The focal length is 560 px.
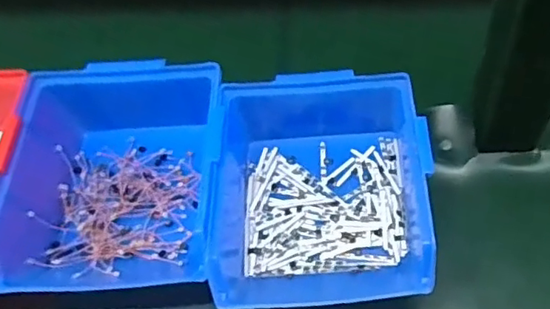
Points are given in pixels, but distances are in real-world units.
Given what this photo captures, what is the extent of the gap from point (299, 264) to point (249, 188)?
6.4 centimetres

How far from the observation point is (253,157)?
1.311 ft

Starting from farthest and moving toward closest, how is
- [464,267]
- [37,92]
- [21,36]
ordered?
[21,36], [37,92], [464,267]

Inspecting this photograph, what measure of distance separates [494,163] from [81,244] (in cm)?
27.7

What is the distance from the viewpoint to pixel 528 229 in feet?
1.147

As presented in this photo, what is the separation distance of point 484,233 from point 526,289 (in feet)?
0.144

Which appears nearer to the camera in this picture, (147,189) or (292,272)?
(292,272)

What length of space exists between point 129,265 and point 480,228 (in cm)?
22.4

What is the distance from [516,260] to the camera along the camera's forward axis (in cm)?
34.0

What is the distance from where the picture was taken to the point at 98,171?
1.348 ft

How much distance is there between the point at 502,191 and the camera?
363 mm

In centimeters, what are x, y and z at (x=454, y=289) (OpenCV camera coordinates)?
(11.3, 8.5, 33.8)

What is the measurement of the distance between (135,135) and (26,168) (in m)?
0.077

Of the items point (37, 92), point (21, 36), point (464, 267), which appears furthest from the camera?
point (21, 36)

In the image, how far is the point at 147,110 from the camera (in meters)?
0.441

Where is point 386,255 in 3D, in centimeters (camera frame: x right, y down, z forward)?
(7.1, 6.4, 34.9)

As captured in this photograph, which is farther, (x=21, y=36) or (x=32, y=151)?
(x=21, y=36)

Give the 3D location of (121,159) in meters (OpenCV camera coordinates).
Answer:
(-0.102, 0.003, 0.412)

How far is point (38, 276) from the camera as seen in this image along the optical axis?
363mm

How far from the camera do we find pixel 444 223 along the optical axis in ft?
1.181

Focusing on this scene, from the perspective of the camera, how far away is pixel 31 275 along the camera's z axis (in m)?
0.362

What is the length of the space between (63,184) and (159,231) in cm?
7.3
